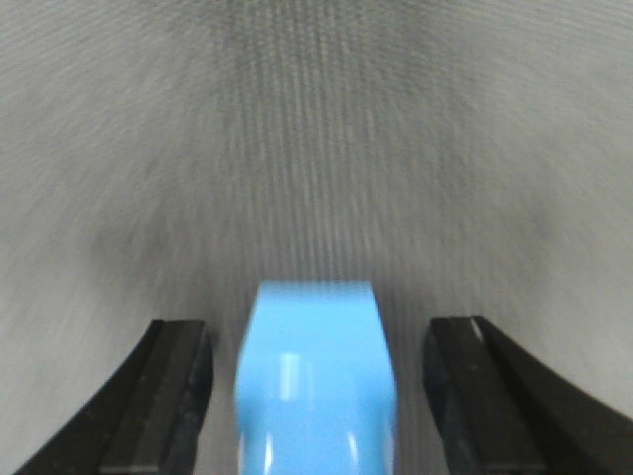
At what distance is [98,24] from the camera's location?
11.2 centimetres

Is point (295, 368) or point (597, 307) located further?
point (597, 307)

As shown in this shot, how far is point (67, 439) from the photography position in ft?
0.248

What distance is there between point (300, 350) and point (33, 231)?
0.250 feet

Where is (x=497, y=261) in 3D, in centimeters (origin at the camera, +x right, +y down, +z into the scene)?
(4.5, 1.0, 12.1)

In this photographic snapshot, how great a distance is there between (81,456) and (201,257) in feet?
0.199

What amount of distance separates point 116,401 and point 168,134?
0.204ft

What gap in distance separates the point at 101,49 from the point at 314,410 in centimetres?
9.2

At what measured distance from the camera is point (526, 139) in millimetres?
113

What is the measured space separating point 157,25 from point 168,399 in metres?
0.081

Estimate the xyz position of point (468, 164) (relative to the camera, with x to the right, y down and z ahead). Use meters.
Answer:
(0.036, -0.013, 0.116)

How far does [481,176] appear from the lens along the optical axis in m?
0.116

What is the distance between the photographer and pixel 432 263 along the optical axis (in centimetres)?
12.2

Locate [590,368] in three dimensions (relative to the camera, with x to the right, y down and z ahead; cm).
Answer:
(7.2, 3.8, 12.9)

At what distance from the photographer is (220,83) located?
115 millimetres

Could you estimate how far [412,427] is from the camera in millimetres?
137

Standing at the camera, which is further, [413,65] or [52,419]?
[52,419]

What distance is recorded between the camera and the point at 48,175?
0.120 meters

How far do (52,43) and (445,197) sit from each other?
98 mm

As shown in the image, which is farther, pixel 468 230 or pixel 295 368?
pixel 468 230

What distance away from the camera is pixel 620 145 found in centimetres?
11.3
